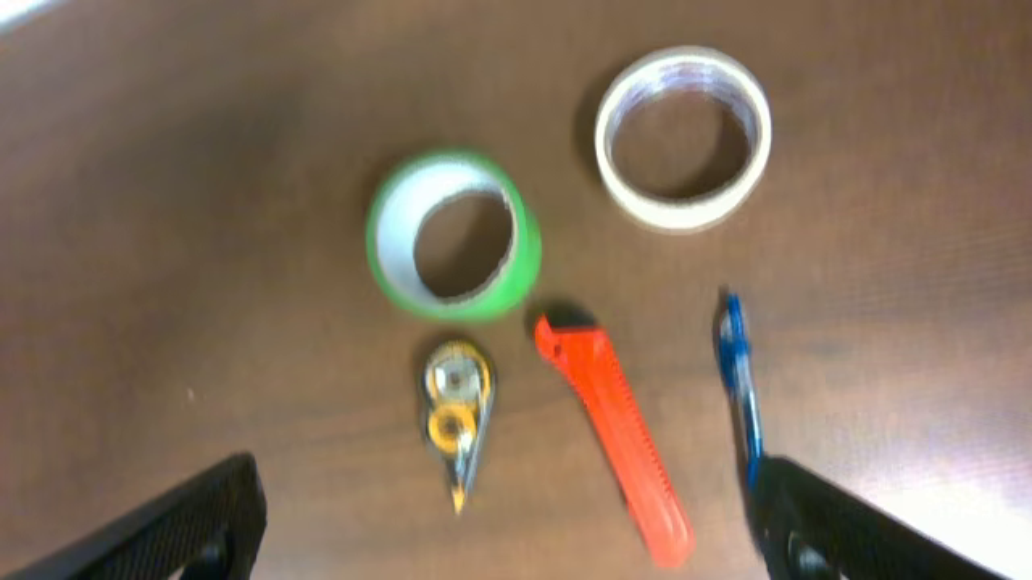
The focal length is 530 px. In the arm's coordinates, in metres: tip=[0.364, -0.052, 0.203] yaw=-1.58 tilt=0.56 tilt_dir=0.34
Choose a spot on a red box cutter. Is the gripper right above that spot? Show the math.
Red box cutter: pixel (571, 340)
Where the gripper would land: (589, 384)
Gap right in the image ≈ -0.010 m
Gap up in the image ≈ 0.025 m
Image right, in the arm's axes = (cos(yaw), sin(yaw)) = (cos(-1.58), sin(-1.58)) = (-0.009, -1.000)
Image up, in the arm's axes = (-sin(yaw), cos(yaw)) = (1.000, -0.009)
Move = gap right · image right + gap up · image up = -0.010 · (-0.009, -1.000) + 0.025 · (1.000, -0.009) = (0.025, 0.010) m
Target = tip + move = (0.364, -0.052) + (0.025, 0.010) = (0.389, -0.042) m
Distance to move = √(0.025² + 0.010²) = 0.027 m
Lined up (within 0.02 m)? 0.027 ≥ 0.02, so no
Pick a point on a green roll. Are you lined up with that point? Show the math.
Green roll: pixel (445, 176)
Where the gripper would land: (589, 384)
Gap right in the image ≈ -0.080 m
Gap up in the image ≈ 0.118 m
Image right, in the arm's axes = (cos(yaw), sin(yaw)) = (cos(-1.58), sin(-1.58)) = (-0.009, -1.000)
Image up, in the arm's axes = (-sin(yaw), cos(yaw)) = (1.000, -0.009)
Move = gap right · image right + gap up · image up = -0.080 · (-0.009, -1.000) + 0.118 · (1.000, -0.009) = (0.119, 0.079) m
Target = tip + move = (0.364, -0.052) + (0.119, 0.079) = (0.483, 0.027) m
Distance to move = √(0.119² + 0.079²) = 0.143 m
Lined up (within 0.02 m)? 0.143 ≥ 0.02, so no
